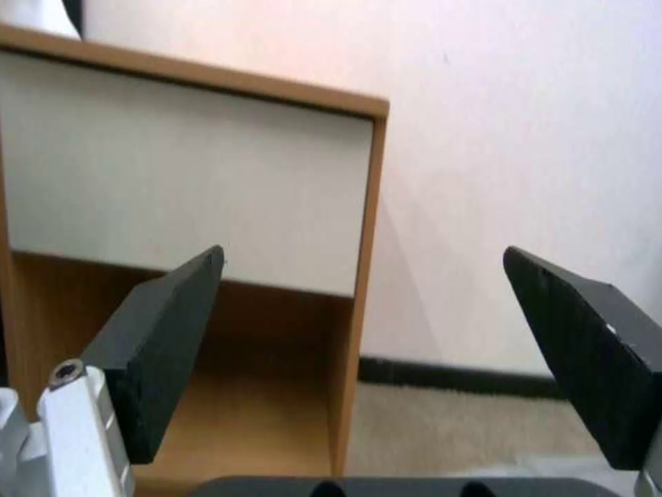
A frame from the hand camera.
i need the depth for the spot at (261, 48)
Give it in centimeters. Return JSON.

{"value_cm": 62.1}

Note to self: check how much farther the spot at (438, 230) is from the camera than the spot at (26, 247). Give it in centimeters. Return JSON.

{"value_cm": 36.8}

Between the spot at (363, 203) and the spot at (261, 48), what's the distance (centimeters)? Return JSON.

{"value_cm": 38.8}

Estimate the true distance between the spot at (438, 230) and the spot at (218, 312). Give it in centimeters. Return JSON.

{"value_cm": 47.2}

Is the spot at (438, 465) more than 50 centimeters from where the picture was taken? Return JSON.

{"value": true}

What depth would a depth sensor at the camera report for the spot at (363, 203) (centimeters)? Return JSON.

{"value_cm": 36.2}

How far away does the spot at (434, 378) sit from the point where this was shot (centimeters)? Return JSON.

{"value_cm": 78.0}

Quick one: depth of the spot at (218, 312) (centimeters)? Return JSON.

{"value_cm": 69.0}

